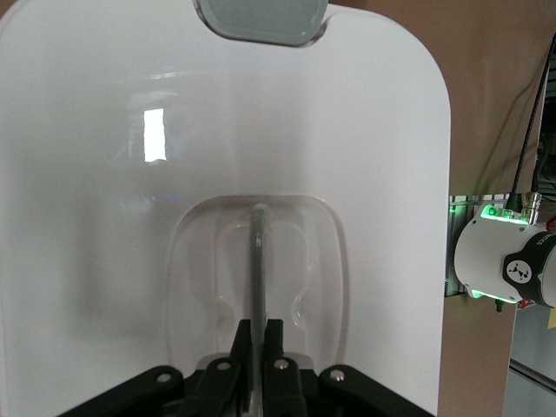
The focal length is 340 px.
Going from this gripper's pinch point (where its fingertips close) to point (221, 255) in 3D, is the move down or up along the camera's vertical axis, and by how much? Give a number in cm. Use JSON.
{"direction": "up", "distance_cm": 3.7}

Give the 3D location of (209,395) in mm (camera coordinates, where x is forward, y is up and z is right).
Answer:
(95, -52, -20)

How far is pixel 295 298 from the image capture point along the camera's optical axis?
0.210 meters

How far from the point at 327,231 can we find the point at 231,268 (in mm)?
64

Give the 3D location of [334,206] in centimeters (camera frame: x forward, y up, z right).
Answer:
(21.4, 0.4, 3.4)

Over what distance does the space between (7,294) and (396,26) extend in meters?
0.256

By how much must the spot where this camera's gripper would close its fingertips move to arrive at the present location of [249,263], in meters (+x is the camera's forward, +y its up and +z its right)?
(0.032, 0.032, -0.008)

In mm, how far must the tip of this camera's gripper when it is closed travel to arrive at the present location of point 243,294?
35

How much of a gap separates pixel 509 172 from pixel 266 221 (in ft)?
2.234

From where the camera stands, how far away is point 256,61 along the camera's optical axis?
0.191m

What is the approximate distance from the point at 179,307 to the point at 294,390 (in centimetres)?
11.0

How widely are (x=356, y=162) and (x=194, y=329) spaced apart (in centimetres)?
14.0

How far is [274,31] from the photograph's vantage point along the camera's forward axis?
0.190 metres

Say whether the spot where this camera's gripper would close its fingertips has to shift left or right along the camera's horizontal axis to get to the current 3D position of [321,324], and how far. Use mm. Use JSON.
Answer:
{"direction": "right", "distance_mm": 37}

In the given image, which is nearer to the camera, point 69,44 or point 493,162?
point 69,44

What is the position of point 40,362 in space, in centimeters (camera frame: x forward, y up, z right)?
(16.5, -7.4, -11.9)

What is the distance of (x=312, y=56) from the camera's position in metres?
0.197

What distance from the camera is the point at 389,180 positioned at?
21.7 centimetres

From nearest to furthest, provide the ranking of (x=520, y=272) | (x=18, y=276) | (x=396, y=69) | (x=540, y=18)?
(x=18, y=276) → (x=396, y=69) → (x=520, y=272) → (x=540, y=18)

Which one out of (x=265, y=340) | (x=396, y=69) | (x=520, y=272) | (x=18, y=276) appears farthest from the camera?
(x=520, y=272)

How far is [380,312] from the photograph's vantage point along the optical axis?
8.60 inches

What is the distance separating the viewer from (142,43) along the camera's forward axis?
17.5cm

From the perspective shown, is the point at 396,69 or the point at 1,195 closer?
the point at 1,195

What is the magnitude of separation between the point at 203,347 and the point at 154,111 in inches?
5.28

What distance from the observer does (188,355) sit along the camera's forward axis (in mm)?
190

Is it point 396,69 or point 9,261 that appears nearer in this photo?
point 9,261

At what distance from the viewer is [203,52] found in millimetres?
184
